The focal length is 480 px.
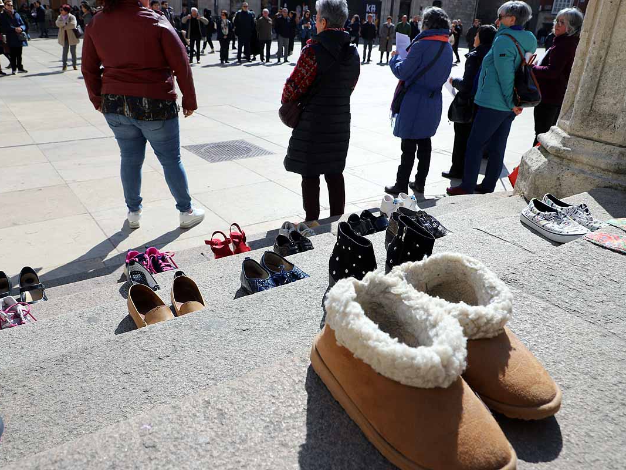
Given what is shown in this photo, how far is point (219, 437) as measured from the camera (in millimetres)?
1404

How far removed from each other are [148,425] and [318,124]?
322 centimetres

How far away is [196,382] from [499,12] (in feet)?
15.7

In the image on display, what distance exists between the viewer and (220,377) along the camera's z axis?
1.79 metres

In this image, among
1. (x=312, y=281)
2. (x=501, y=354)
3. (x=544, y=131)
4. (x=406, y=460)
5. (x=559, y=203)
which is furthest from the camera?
(x=544, y=131)

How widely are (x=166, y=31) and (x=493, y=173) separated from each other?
3.95 meters

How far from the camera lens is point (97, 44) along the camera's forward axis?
3908 mm

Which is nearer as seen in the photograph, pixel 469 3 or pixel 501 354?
pixel 501 354

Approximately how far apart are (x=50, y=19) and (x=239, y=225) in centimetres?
3326

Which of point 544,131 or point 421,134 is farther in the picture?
point 544,131

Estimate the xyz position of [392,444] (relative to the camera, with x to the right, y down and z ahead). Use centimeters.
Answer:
(22, 57, 131)

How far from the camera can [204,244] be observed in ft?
15.0

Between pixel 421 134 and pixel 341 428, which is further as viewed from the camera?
pixel 421 134

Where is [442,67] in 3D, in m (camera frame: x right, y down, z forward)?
(1.39, -1.79, 5.14)

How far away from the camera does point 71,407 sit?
167 cm

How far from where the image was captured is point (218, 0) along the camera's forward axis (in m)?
36.5

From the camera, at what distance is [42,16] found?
26978 millimetres

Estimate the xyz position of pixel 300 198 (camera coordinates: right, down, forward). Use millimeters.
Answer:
(-153, -437, 5736)

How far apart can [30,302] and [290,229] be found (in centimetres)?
187

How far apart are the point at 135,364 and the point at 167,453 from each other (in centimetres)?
59

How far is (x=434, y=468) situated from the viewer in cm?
125

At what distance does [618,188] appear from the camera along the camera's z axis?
13.1 feet

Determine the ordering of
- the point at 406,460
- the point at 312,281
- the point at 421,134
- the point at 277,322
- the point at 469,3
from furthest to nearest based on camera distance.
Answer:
1. the point at 469,3
2. the point at 421,134
3. the point at 312,281
4. the point at 277,322
5. the point at 406,460
